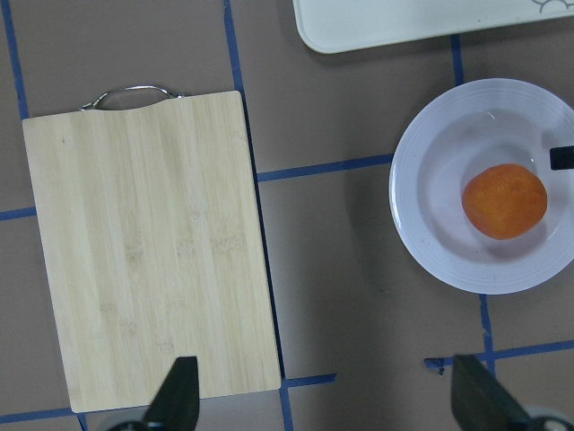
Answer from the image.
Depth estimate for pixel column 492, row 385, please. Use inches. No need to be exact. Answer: I'd say 5 inches.
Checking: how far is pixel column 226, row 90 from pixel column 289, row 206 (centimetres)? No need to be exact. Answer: About 15 centimetres apart.
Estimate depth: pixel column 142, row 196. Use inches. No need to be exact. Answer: Approximately 18 inches.
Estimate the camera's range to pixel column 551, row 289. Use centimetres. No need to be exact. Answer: Estimated at 48 centimetres.
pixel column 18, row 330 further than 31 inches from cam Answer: no
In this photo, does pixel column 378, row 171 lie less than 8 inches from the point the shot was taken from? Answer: no
